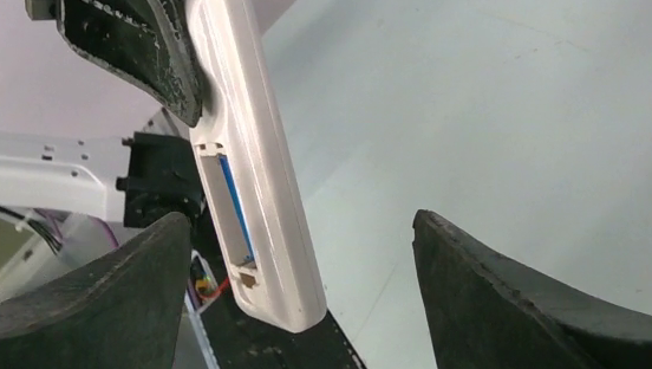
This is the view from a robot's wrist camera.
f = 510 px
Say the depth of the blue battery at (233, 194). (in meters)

0.185 m

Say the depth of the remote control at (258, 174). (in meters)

0.174 m

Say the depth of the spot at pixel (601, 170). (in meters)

0.375 m

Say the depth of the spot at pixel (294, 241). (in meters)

0.178 m

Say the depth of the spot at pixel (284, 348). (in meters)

0.454 m

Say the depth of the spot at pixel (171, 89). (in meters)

0.176 m

